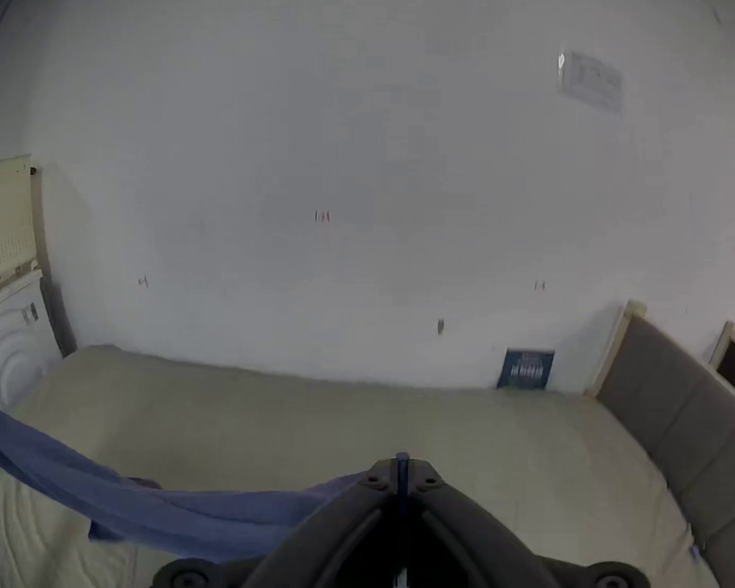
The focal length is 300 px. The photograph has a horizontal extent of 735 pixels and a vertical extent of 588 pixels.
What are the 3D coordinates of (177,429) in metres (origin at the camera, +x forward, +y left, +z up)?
(0.628, 0.500, -0.323)

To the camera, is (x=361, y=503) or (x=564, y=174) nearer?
(x=361, y=503)

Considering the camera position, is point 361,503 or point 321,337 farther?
point 321,337

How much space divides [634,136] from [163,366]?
5.562 ft

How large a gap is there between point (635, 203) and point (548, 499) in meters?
0.867

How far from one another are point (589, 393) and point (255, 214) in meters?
1.185

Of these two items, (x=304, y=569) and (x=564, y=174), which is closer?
(x=304, y=569)

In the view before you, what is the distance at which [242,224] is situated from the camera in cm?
79.3

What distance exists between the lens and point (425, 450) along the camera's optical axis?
2.023 feet

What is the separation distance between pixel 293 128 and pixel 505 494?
0.980 meters

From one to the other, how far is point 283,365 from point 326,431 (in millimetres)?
318

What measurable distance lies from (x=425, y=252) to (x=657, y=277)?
81.4 centimetres

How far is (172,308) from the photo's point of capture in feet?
2.957

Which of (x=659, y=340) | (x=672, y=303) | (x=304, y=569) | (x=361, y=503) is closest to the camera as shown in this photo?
(x=304, y=569)

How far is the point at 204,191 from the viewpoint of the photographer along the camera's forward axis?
0.768 m

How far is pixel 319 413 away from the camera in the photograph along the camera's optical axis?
0.740 meters

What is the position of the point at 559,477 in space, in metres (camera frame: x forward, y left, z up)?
(0.487, -0.419, -0.402)

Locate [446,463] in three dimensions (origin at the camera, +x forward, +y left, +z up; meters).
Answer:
(0.573, -0.167, -0.371)

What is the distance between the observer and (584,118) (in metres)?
0.598

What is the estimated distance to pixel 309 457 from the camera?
592 mm

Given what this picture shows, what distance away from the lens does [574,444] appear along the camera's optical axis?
577 mm

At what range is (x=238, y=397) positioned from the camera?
78.7 centimetres

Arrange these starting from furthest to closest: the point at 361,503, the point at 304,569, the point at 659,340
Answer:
the point at 659,340
the point at 361,503
the point at 304,569
